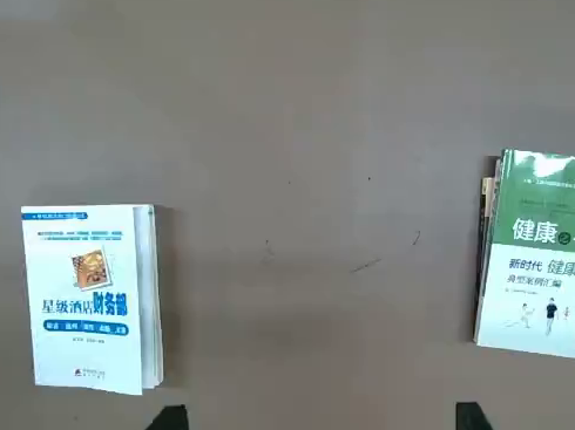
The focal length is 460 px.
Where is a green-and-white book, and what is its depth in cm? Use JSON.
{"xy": [560, 258], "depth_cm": 54.1}
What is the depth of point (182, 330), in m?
0.61
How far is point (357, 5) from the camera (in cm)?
56.4
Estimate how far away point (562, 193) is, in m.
0.54
